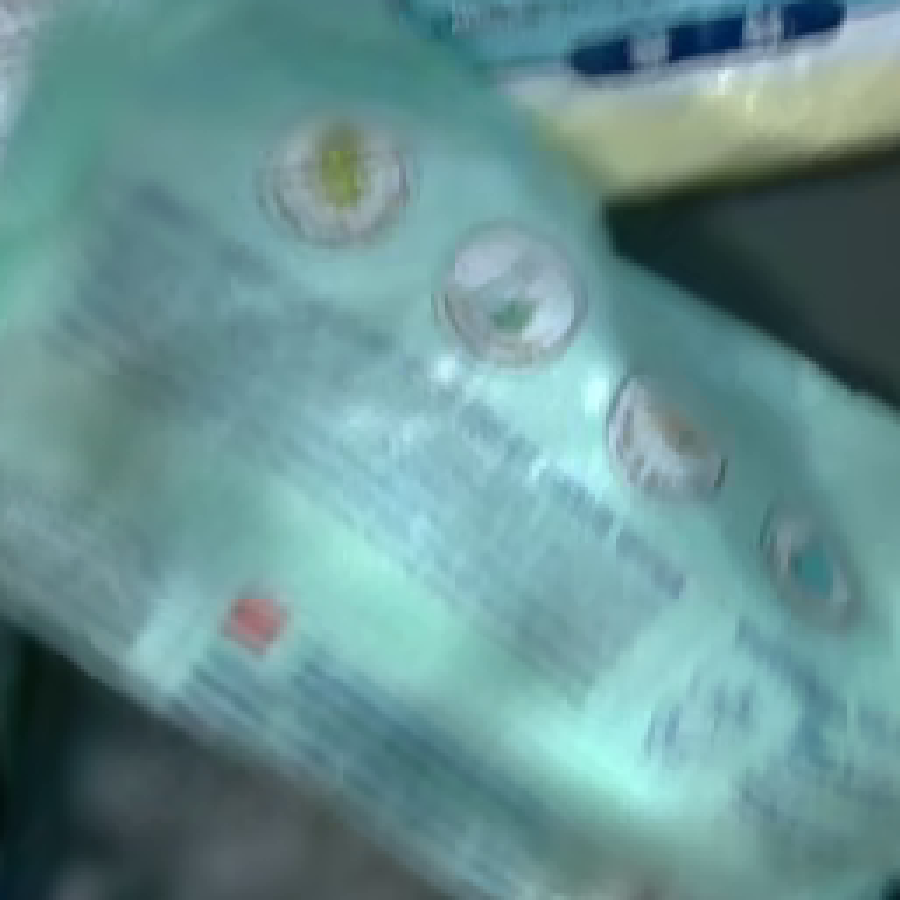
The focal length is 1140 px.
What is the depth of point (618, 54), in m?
0.113
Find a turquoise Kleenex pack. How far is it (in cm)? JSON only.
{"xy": [439, 509], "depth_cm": 10.9}
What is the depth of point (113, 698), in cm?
14.8
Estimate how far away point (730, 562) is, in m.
0.111
